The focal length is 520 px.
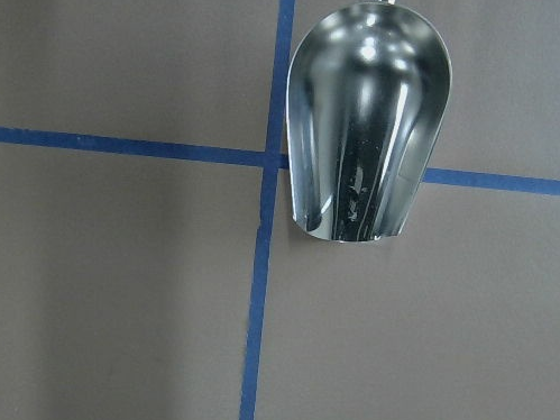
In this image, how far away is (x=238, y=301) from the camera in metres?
0.34

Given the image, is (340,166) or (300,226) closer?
(340,166)

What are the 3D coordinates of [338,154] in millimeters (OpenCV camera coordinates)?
(36, -34, 317)

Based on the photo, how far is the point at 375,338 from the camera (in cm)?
34.8

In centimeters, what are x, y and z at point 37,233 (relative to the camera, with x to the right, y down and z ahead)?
(-15.7, 1.5, 33.4)

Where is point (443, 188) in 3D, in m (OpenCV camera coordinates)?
(0.109, -0.015, 0.345)

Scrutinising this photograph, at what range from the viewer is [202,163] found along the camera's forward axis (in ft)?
1.10

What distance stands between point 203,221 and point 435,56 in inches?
6.86

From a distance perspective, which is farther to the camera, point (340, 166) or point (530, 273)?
point (530, 273)

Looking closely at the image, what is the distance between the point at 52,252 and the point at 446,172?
0.26m

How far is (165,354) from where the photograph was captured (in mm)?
342

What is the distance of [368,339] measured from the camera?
34.8 centimetres

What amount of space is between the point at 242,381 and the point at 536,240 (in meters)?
0.22

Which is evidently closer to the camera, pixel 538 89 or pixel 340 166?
pixel 340 166

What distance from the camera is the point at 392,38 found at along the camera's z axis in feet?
0.98

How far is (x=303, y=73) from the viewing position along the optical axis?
30.9cm

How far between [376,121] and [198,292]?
15.7 centimetres

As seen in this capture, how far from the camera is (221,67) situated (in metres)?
0.33

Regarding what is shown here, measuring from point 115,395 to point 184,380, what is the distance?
0.152 feet

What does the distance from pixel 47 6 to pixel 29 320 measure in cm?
20.3

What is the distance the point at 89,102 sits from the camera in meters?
0.33
